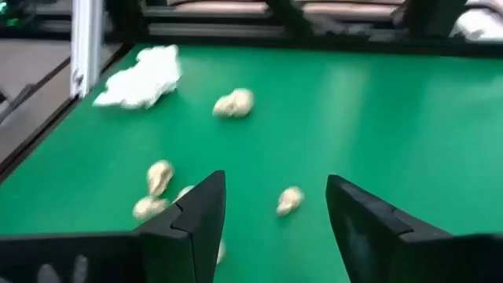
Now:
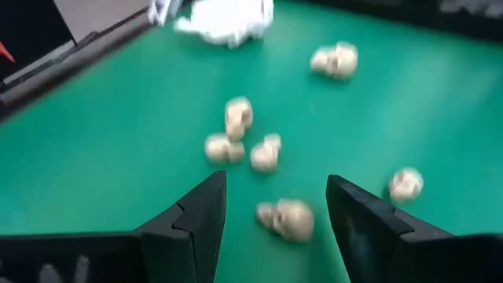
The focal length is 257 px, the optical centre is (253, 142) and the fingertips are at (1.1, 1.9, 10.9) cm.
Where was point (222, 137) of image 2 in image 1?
[147, 199]
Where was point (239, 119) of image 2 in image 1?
[158, 179]
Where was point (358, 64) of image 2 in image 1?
[256, 99]
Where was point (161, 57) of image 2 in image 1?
[86, 132]
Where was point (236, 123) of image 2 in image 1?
[156, 183]
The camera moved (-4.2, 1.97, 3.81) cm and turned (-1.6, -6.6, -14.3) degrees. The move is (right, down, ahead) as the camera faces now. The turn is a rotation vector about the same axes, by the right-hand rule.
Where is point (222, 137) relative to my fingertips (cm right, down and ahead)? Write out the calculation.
Match in image 1: (147, 199)
Lens distortion: small
Without the rotation = (147, 199) rotated by (1.6, 6.6, 14.3) degrees = (171, 166)
Parallax in x = 171 - 222 = -51 px
Pixels from centre = 171 - 253 = -82 px
Depth = (focal length * move right - pixels from centre * move ahead) / parallax = (257 * (-4.2) - (-82) * 3.81) / (-51) = (-1079.4 - (-312.42)) / (-51) = -766.98 / (-51) = 15.0 cm
Right of the camera = (x - centre x) * depth / focal length = (222 - 253) * 15.0 / 257 = -1.8 cm
Down from the camera = (y - centre y) * depth / focal length = (137 - 142) * 15.0 / 257 = -0.3 cm
Offset = (right, down, depth) - fingertips = (-1.8, -0.3, 15.0) - (1.1, 1.9, 10.9) = (-2.9, -2.2, 4.1) cm
Between the fingers? no
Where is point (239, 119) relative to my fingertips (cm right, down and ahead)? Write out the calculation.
Match in image 1: (158, 179)
Lens distortion: small
Without the rotation = (158, 179) rotated by (1.6, 6.6, 14.3) degrees = (185, 151)
Parallax in x = 185 - 239 = -54 px
Pixels from centre = 185 - 253 = -68 px
Depth = (focal length * move right - pixels from centre * move ahead) / parallax = (257 * (-4.2) - (-68) * 3.81) / (-54) = (-1079.4 - (-259.08)) / (-54) = -820.32 / (-54) = 15.2 cm
Right of the camera = (x - centre x) * depth / focal length = (239 - 253) * 15.2 / 257 = -0.8 cm
Down from the camera = (y - centre y) * depth / focal length = (119 - 142) * 15.2 / 257 = -1.4 cm
Offset = (right, down, depth) - fingertips = (-0.8, -1.4, 15.2) - (1.1, 1.9, 10.9) = (-1.9, -3.3, 4.3) cm
Between the fingers? no
